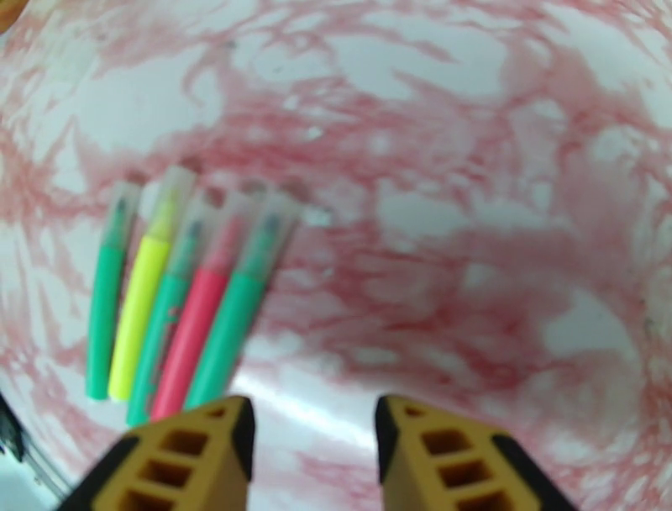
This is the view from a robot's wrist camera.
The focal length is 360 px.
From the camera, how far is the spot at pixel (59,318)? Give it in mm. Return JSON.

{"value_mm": 183}

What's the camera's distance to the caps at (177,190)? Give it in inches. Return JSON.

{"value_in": 6.1}

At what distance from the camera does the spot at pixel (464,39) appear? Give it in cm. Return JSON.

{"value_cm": 13.5}

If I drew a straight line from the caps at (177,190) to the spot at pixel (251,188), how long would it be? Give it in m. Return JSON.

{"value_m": 0.036}

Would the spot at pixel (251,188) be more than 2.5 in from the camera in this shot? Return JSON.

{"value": true}

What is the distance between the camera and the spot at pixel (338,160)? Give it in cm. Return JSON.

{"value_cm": 14.6}

